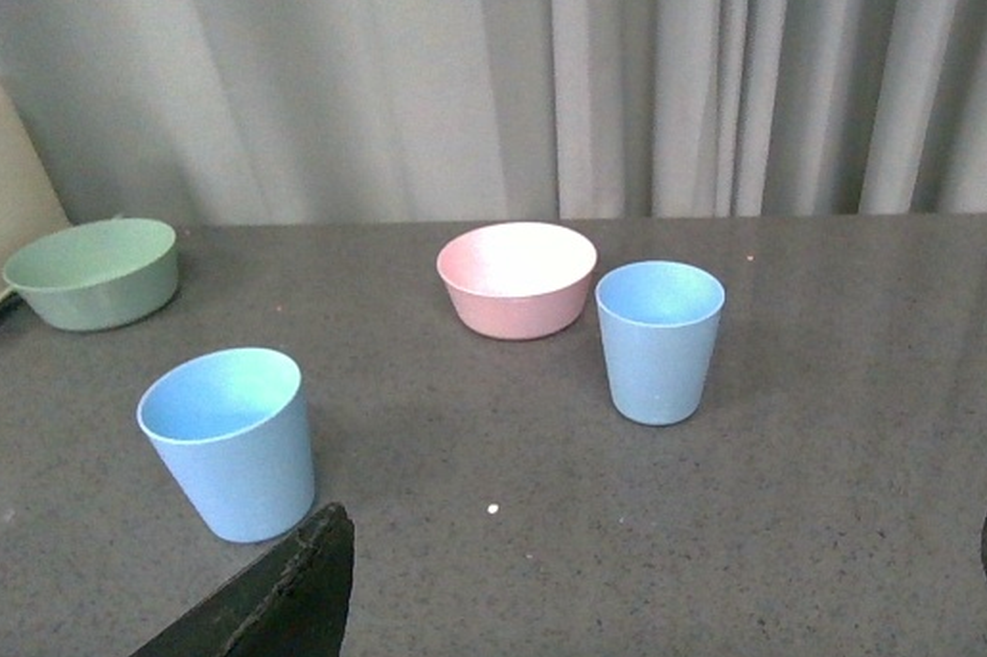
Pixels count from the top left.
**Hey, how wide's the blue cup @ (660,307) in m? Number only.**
0.065

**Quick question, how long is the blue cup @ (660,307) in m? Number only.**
0.104

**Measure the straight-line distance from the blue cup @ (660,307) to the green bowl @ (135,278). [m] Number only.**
0.399

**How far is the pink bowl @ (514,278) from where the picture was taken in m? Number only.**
0.625

